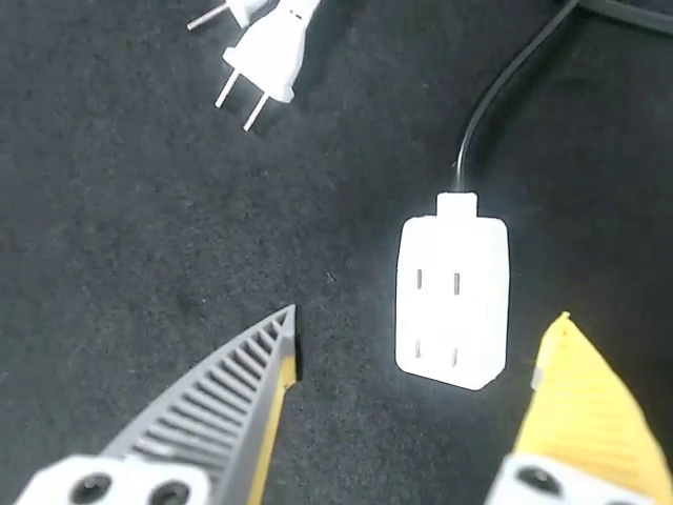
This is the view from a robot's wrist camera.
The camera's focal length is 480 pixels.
Need to know how long the socket block at column 452, row 305 is before moving on. (Unit: centimetres) A rough figure will do.
6 cm
I need the width of the socket block at column 452, row 305. (Unit: centimetres) A rough figure will do.
3 cm
How far back from the lens is the socket block at column 452, row 305? (Unit: centimetres) A rough figure will do.
14 cm
Give me the direct distance from the loose plug at column 268, row 58 to the socket block at column 452, row 305. (Unit: centimetres) A rough figure will do.
9 cm
